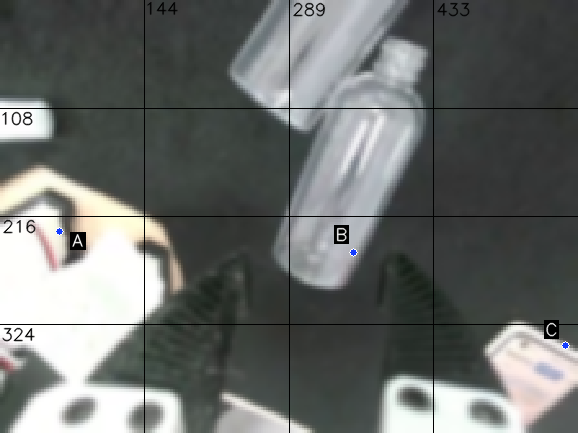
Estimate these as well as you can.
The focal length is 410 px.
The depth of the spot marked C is 25.9 cm.
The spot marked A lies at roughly 20.7 cm from the camera.
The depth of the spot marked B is 18.9 cm.
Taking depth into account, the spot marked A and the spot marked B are 14.6 cm apart.
